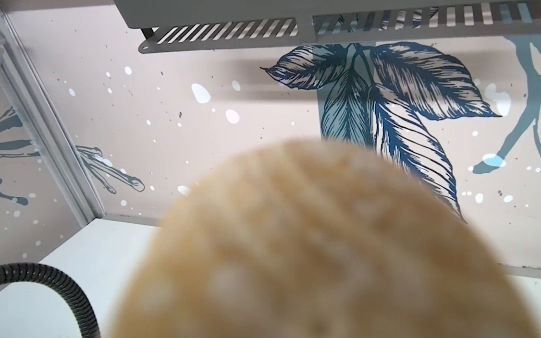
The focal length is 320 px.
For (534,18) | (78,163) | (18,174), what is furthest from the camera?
(78,163)

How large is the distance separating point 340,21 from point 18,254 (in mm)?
739

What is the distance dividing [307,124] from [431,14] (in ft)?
0.862

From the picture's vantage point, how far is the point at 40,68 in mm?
684

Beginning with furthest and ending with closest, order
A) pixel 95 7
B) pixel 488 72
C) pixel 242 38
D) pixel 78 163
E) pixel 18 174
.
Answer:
1. pixel 78 163
2. pixel 18 174
3. pixel 95 7
4. pixel 488 72
5. pixel 242 38

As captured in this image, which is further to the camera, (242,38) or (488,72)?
(488,72)

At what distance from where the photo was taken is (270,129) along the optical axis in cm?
54.3

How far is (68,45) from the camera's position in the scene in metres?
0.633

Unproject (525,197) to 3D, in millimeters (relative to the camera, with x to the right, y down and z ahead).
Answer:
(366, 38, 407)

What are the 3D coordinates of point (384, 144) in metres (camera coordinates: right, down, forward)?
(0.173, -0.035, 0.468)

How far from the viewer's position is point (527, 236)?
1.397 feet

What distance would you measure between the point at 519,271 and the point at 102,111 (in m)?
0.761

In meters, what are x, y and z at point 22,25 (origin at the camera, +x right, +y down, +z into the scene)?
(-0.413, -0.227, 0.650)

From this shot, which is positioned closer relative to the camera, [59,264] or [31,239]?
[59,264]

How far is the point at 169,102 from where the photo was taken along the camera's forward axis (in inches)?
23.76

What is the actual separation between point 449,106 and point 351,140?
0.481 feet

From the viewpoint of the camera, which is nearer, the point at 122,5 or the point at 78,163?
the point at 122,5

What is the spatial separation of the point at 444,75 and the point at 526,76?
9.5 centimetres

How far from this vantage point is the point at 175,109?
0.606 metres

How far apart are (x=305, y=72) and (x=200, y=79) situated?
182 millimetres

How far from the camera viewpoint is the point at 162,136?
646 millimetres

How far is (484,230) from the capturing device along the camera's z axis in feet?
1.483

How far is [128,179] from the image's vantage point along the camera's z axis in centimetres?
73.6
